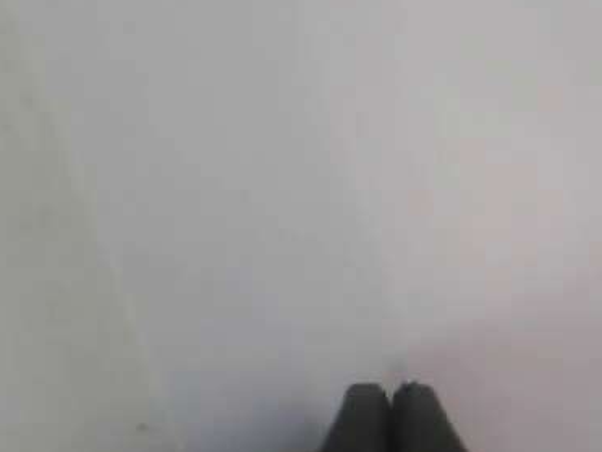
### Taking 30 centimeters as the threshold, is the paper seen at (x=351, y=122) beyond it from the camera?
No

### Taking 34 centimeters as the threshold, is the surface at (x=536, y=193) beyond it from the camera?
No

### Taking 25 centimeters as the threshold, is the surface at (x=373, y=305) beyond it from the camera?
No

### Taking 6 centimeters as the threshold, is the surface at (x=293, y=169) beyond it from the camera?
Yes

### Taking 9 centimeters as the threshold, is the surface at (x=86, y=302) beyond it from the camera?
Yes

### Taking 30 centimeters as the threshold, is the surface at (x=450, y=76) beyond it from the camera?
No

